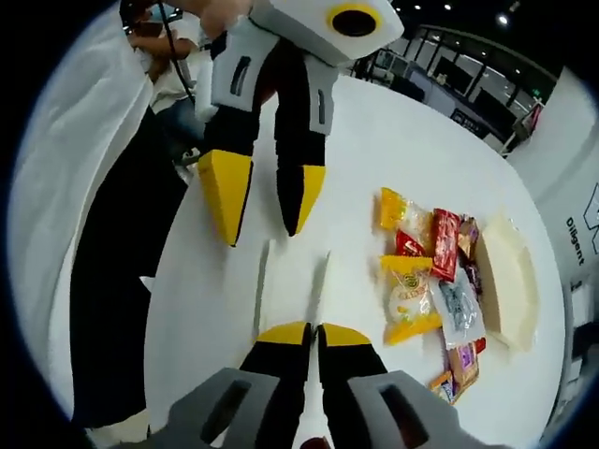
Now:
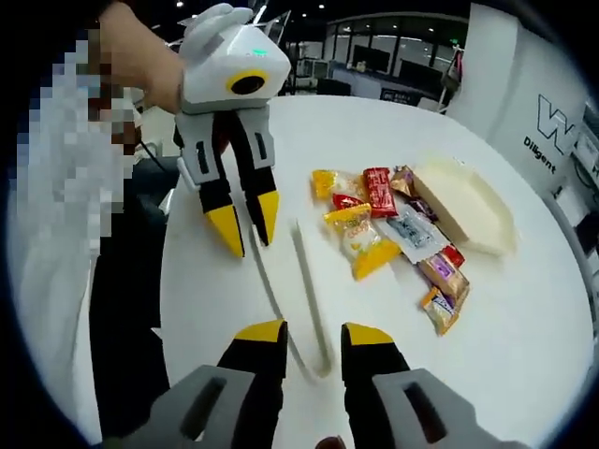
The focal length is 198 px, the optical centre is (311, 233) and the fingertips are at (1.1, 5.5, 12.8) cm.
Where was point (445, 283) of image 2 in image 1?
[461, 372]
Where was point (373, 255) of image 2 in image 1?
[415, 326]
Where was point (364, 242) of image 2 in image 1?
[413, 310]
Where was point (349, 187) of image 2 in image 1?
[417, 227]
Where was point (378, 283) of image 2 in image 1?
[404, 353]
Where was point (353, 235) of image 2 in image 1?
[405, 297]
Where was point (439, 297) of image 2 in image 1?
[448, 384]
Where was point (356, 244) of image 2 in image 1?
[403, 308]
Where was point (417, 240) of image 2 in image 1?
[459, 320]
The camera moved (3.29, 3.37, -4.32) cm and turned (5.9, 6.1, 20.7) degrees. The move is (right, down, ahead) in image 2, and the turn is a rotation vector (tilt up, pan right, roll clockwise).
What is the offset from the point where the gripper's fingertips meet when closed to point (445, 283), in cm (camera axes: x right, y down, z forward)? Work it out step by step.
Same point in image 1: (461, 372)
Lens distortion: too large to triangulate
Estimated depth ~ 15.3 cm
Right of the camera ~ 12.8 cm
Down from the camera ~ 4.7 cm
From the fingertips = (right, down, depth) - fingertips = (12.8, 4.7, 15.3) - (1.1, 5.5, 12.8) = (11.7, -0.8, 2.5) cm
Would closing now pinch that exact spot? no
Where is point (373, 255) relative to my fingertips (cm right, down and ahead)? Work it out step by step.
Same point in image 1: (415, 326)
Lens distortion: too large to triangulate
Estimated depth ~ 16.9 cm
Right of the camera ~ 5.5 cm
Down from the camera ~ 2.0 cm
From the fingertips = (right, down, depth) - fingertips = (5.5, 2.0, 16.9) - (1.1, 5.5, 12.8) = (4.4, -3.5, 4.1) cm
Would closing now pinch that exact spot? no
